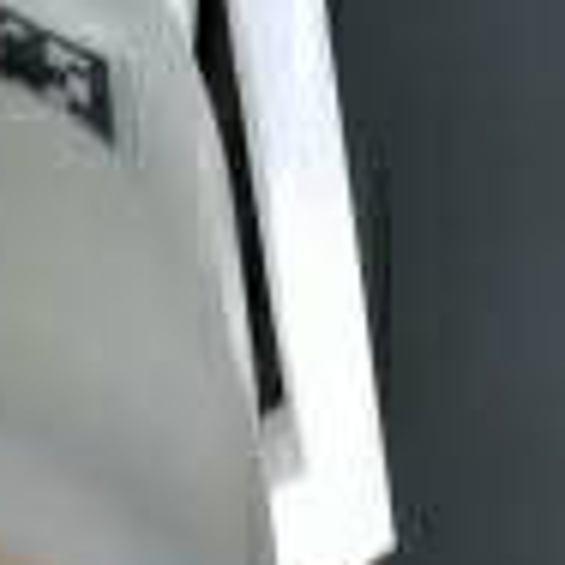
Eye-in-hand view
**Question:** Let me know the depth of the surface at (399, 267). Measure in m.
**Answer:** 0.275 metres

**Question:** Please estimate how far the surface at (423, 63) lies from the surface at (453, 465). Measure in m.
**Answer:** 0.069 metres

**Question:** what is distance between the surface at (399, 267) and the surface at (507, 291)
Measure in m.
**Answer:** 0.033 metres

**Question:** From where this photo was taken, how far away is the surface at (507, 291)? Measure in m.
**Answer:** 0.283 metres

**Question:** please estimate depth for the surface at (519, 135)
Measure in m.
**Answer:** 0.276 metres

